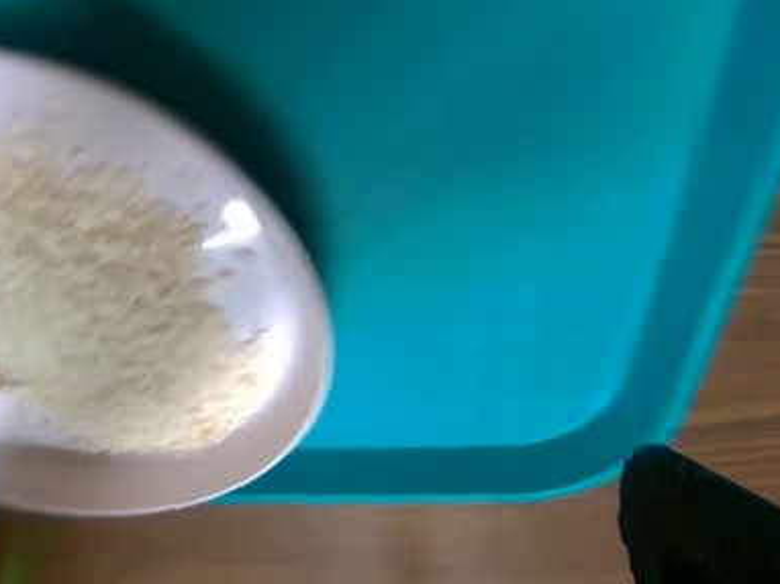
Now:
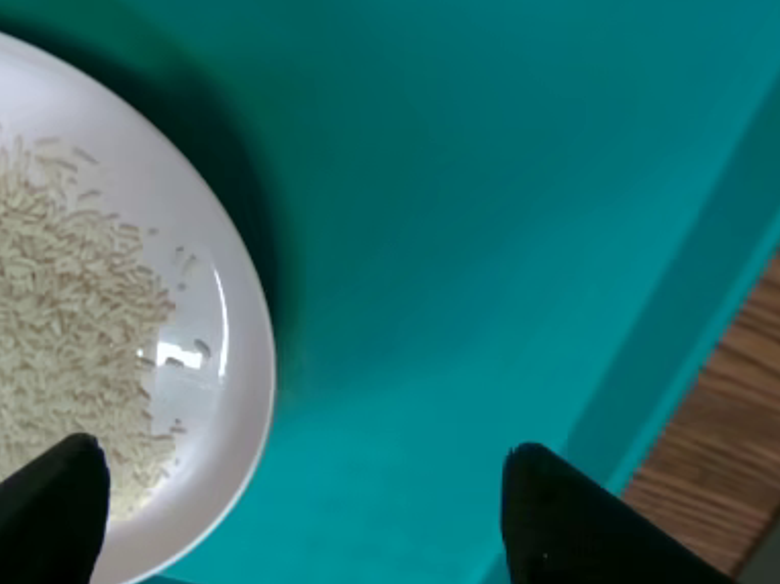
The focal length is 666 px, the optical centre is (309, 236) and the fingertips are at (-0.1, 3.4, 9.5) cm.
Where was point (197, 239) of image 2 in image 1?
[192, 160]
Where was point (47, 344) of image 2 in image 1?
[105, 295]
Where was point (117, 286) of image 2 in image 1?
[142, 225]
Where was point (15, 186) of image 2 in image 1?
[10, 169]
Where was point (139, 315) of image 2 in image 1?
[174, 243]
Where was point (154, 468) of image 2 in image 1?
[256, 367]
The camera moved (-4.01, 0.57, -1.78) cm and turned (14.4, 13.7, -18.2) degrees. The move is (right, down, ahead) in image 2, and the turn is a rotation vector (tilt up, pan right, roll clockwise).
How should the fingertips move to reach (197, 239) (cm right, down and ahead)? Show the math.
In image 1: (192, 160)
Lens distortion: small
Corrected for the turn = (192, 160) rotated by (-14.4, -13.7, 18.2) degrees = (25, 265)
Disparity in x = 25 - 197 = -172 px
Pixels from centre = 25 - 309 = -284 px
Depth = (focal length * move right - pixels from centre * move ahead) / disparity = (666 * (-4.01) - (-284) * (-1.78)) / (-172) = (-2670.66 - 505.52) / (-172) = -3176.18 / (-172) = 18.5 cm
Right of the camera = (x - centre x) * depth / focal length = (197 - 309) * 18.5 / 666 = -3.1 cm
Down from the camera = (y - centre y) * depth / focal length = (239 - 236) * 18.5 / 666 = 0.1 cm
Offset = (right, down, depth) - fingertips = (-3.1, 0.1, 18.5) - (-0.1, 3.4, 9.5) = (-3.0, -3.3, 9.0) cm
Between the fingers? no
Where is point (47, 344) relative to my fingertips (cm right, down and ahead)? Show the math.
In image 1: (105, 295)
Lens distortion: small
Corrected for the turn = (105, 295) rotated by (-14.4, -13.7, 18.2) degrees = (-139, 379)
Disparity in x = -139 - 47 = -186 px
Pixels from centre = -139 - 309 = -448 px
Depth = (focal length * move right - pixels from centre * move ahead) / disparity = (666 * (-4.01) - (-448) * (-1.78)) / (-186) = (-2670.66 - 797.44) / (-186) = -3468.1 / (-186) = 18.6 cm
Right of the camera = (x - centre x) * depth / focal length = (47 - 309) * 18.6 / 666 = -7.3 cm
Down from the camera = (y - centre y) * depth / focal length = (344 - 236) * 18.6 / 666 = 3.0 cm
Offset = (right, down, depth) - fingertips = (-7.3, 3.0, 18.6) - (-0.1, 3.4, 9.5) = (-7.2, -0.4, 9.1) cm
Between the fingers? no
